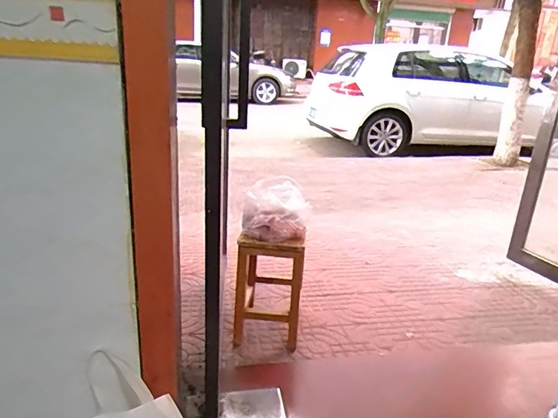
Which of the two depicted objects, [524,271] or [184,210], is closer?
[524,271]

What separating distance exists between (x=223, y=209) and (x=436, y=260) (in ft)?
3.647

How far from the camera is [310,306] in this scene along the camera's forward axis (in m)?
1.692

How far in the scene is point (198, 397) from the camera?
3.781ft

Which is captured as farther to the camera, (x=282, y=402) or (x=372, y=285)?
(x=372, y=285)

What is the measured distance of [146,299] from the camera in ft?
2.821

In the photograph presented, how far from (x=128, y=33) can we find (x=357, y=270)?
4.995 ft

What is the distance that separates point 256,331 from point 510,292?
3.799ft

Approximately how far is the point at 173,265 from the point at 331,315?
943 mm

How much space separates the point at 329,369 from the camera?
1.273m

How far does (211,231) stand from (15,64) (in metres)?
0.466

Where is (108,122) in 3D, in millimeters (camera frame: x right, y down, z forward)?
(-296, -151, 745)

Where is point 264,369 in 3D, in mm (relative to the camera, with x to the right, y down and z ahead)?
(-42, 473, 1258)

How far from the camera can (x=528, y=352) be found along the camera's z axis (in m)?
1.475

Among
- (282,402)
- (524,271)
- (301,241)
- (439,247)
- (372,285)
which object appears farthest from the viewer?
(439,247)

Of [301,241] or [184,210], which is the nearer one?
[301,241]

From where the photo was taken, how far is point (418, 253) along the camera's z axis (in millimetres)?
2223

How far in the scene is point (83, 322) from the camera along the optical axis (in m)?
0.849

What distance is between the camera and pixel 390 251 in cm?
225.5

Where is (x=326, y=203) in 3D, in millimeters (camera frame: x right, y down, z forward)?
(327, -37, 2954)

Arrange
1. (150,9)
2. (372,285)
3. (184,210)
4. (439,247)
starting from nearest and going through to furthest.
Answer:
(150,9)
(372,285)
(439,247)
(184,210)

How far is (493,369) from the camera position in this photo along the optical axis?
1370 mm

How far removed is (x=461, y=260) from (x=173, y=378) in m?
1.691
